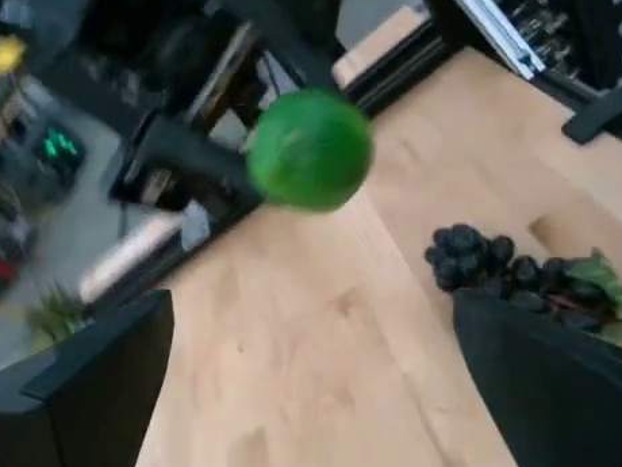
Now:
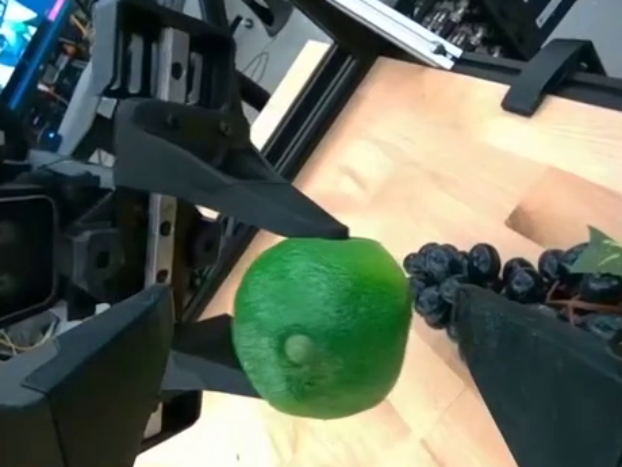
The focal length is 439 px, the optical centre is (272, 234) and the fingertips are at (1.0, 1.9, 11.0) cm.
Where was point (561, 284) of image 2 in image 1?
[555, 283]
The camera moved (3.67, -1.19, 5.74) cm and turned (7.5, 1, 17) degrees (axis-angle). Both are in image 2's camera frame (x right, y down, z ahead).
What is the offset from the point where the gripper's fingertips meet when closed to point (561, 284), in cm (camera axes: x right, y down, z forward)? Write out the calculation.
Match in image 1: (555, 283)
Lens distortion: small
Corrected for the turn = (555, 283) rotated by (-7.5, -1, -17) degrees = (558, 256)
Shift in y = 256 - 284 = -28 px
Pixels from centre = 256 - 234 = 22 px
Depth = (focal length * move down - pixels from centre * move ahead) / shift = (439 * (-1.19) - 22 * 5.74) / (-28) = (-522.41 - 126.28) / (-28) = -648.69 / (-28) = 23.2 cm
Right of the camera: about 15.5 cm
Down from the camera: about 2.7 cm
From the fingertips = (right, down, depth) - fingertips = (15.5, 2.7, 23.2) - (1.0, 1.9, 11.0) = (14.5, 0.8, 12.2) cm
Between the fingers? no
